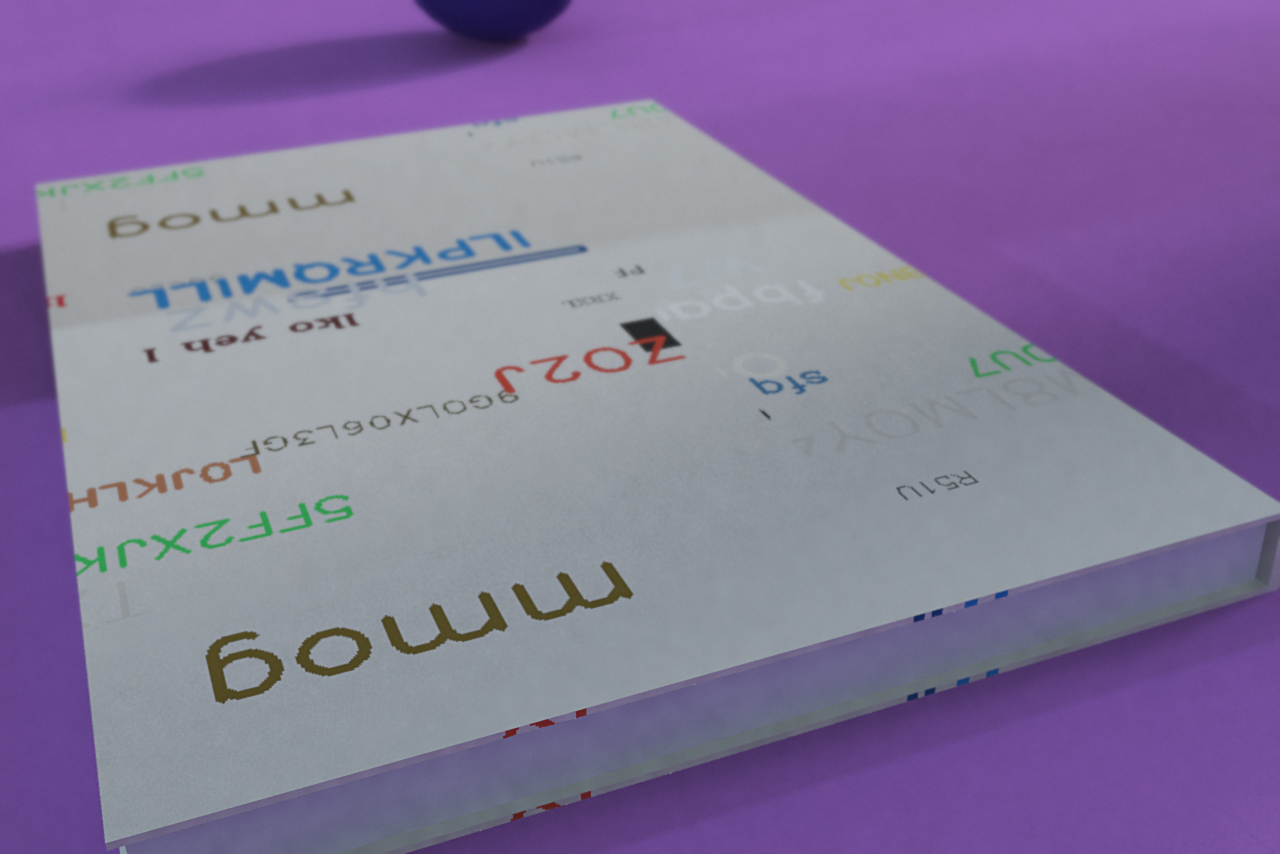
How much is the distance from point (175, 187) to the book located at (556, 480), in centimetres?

around 16.0 cm

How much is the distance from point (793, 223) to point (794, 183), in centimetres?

around 6.4 cm

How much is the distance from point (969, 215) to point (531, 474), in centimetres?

around 16.3 cm

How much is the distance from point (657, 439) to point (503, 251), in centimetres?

around 8.2 cm

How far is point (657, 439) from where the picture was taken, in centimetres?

around 21.1 cm

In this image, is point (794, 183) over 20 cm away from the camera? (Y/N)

Y

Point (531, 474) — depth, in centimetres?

around 20.3 cm

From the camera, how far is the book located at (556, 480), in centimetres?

around 20.1 cm

